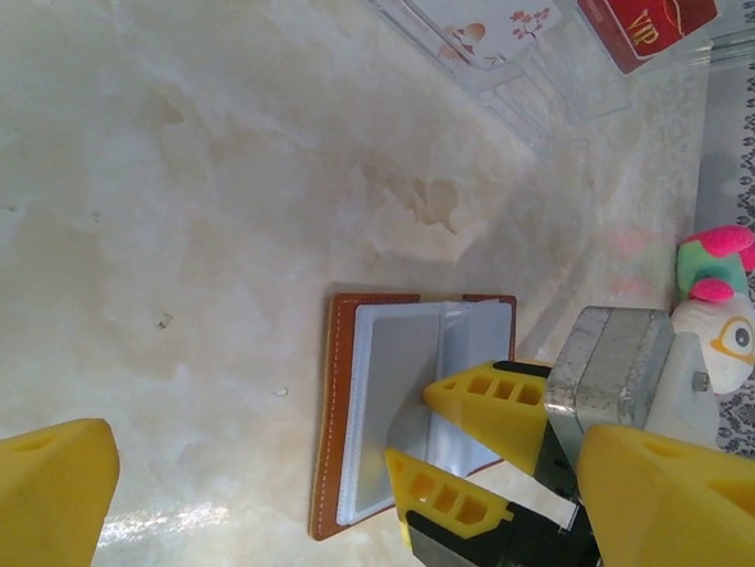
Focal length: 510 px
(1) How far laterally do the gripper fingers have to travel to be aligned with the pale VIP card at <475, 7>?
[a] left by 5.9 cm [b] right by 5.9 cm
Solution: [b]
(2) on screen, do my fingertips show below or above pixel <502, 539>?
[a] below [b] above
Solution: [b]
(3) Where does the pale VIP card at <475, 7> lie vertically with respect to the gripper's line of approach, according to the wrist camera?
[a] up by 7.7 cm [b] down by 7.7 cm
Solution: [a]
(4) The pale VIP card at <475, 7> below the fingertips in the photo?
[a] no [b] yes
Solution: [a]
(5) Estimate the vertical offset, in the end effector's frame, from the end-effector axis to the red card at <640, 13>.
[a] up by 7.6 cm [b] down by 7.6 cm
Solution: [a]
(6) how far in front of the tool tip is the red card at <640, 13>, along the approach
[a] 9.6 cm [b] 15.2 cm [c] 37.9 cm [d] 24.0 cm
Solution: [d]
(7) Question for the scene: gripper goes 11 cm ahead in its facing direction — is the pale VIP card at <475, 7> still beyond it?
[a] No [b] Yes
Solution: [b]
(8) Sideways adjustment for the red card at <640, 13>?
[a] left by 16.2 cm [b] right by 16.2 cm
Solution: [b]
